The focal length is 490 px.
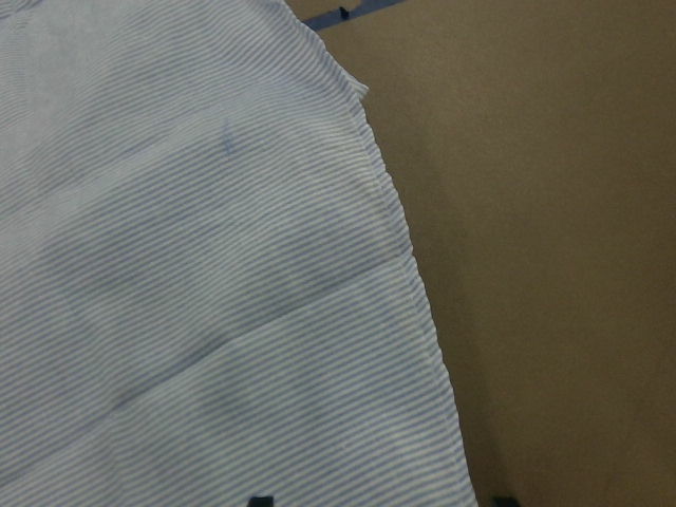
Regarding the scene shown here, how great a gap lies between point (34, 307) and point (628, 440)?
0.219m

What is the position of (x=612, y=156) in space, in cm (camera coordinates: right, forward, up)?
(11.1, 19.8, 3.9)

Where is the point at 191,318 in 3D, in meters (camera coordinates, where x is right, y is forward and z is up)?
(-0.054, 0.180, -0.024)

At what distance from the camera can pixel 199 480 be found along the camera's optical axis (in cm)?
16.1

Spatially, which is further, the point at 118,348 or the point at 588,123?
the point at 588,123

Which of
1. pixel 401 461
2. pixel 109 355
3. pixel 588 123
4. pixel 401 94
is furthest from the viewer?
pixel 401 94

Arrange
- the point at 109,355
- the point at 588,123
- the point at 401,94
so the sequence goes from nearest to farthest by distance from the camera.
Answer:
the point at 109,355 < the point at 588,123 < the point at 401,94

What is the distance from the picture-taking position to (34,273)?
0.191 m

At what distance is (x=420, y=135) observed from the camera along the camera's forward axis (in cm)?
21.7

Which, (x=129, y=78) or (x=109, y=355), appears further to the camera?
(x=129, y=78)

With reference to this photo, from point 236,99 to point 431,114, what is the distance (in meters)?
0.087

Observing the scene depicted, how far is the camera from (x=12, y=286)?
0.191m

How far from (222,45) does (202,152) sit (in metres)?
0.060

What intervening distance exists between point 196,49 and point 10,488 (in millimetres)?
194

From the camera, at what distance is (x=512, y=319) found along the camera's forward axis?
182 mm

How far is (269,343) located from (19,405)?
97 millimetres

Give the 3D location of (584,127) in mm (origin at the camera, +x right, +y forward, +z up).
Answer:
(103, 205, 52)

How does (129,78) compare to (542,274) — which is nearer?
(542,274)

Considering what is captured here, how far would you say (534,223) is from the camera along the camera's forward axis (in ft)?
0.635

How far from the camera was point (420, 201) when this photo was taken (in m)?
0.205

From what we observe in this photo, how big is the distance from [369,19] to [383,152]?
7.9 centimetres

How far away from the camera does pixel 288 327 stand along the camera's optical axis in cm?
17.4

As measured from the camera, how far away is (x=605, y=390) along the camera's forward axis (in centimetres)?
16.8
